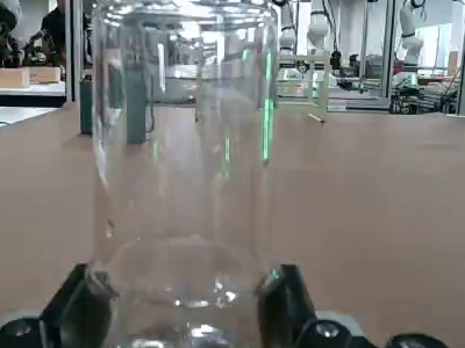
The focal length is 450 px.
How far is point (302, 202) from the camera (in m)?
0.453
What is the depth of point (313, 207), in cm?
44.1
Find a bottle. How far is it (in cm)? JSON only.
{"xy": [185, 30], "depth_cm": 10.1}
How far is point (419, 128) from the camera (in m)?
1.040
